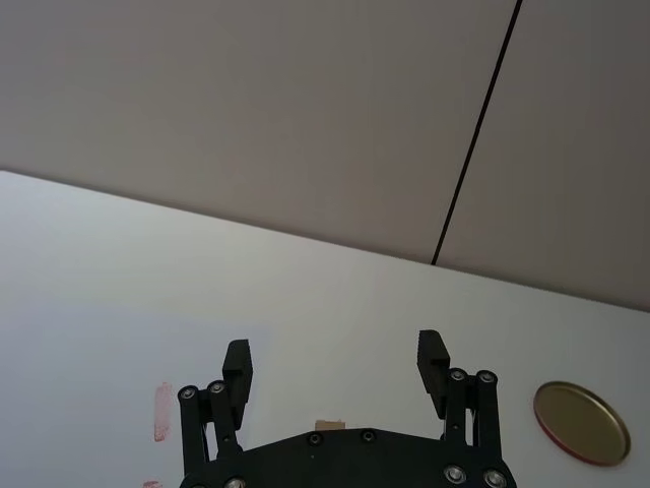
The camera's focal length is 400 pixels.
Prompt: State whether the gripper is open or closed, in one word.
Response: Open

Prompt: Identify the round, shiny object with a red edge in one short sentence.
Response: It looks like a gold-coloured metal jar lid.

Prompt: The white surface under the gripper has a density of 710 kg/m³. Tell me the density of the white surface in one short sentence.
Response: The white surface has a density of 710 kg/m³.

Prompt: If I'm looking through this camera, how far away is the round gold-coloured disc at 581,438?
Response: about 0.32 m

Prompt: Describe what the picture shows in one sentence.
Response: A black two-fingered gripper is held over a white surface with a gold-coloured lid on the right, reddish marks on the left, a small tan object partly hidden behind the gripper, and a plain wall with a dark line behind.

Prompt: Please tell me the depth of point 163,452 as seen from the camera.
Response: about 0.28 m

